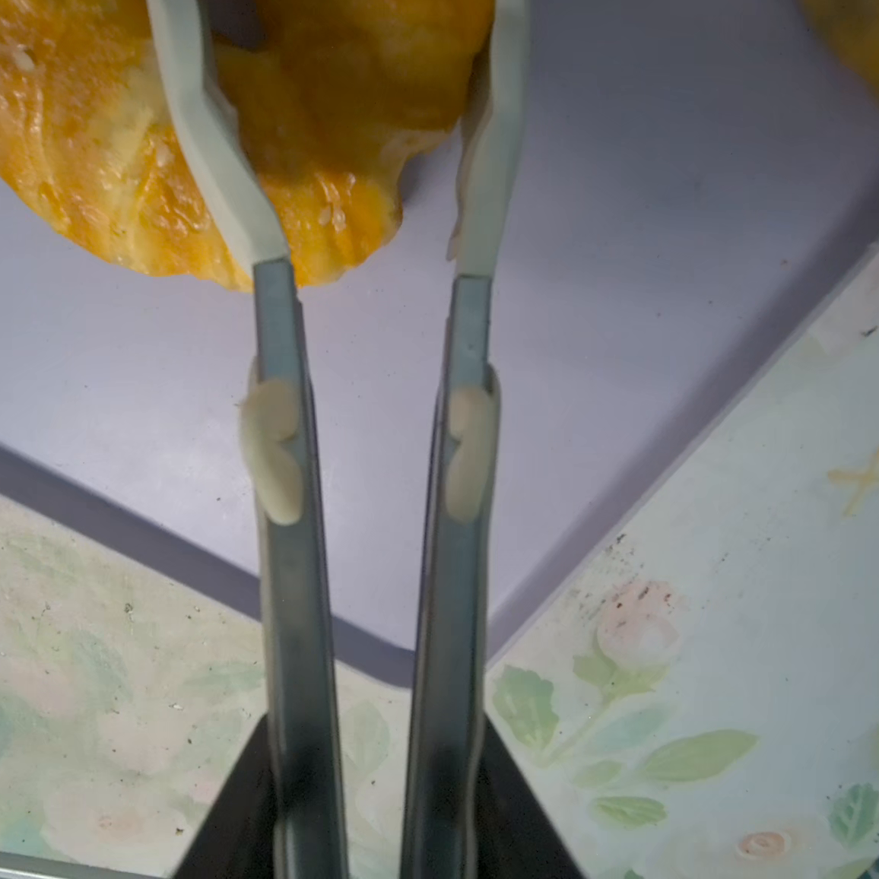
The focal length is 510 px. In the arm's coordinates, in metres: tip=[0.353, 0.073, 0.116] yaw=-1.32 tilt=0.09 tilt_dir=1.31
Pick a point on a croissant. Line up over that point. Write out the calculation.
Croissant: pixel (346, 97)
Where the gripper would land: (382, 473)
Error right in the image ≈ -0.007 m
Error up in the image ≈ 0.103 m
Image right, in the arm's axes = (cos(yaw), sin(yaw)) = (cos(-1.32), sin(-1.32)) = (0.248, -0.969)
Image up, in the arm's axes = (-sin(yaw), cos(yaw)) = (0.969, 0.248)
Move = error right × image right + error up × image up = -0.007 × (0.248, -0.969) + 0.103 × (0.969, 0.248) = (0.098, 0.032) m
New position = tip + move = (0.353, 0.073) + (0.098, 0.032) = (0.451, 0.105) m
Length of the move = √(0.098² + 0.032²) = 0.103 m
Already lined up (within 0.02 m)? 0.103 ≥ 0.02, so no
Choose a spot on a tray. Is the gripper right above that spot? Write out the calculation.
Tray: pixel (721, 173)
Where the gripper would land: (382, 473)
Error right in the image ≈ 0.091 m
Error up in the image ≈ 0.090 m
Image right, in the arm's axes = (cos(yaw), sin(yaw)) = (cos(-1.32), sin(-1.32)) = (0.248, -0.969)
Image up, in the arm's axes = (-sin(yaw), cos(yaw)) = (0.969, 0.248)
Move = error right × image right + error up × image up = 0.091 × (0.248, -0.969) + 0.090 × (0.969, 0.248) = (0.110, -0.066) m
New position = tip + move = (0.353, 0.073) + (0.110, -0.066) = (0.463, 0.007) m
Length of the move = √(0.110² + (-0.066)²) = 0.128 m
Lined up (within 0.02 m)? 0.128 ≥ 0.02, so no
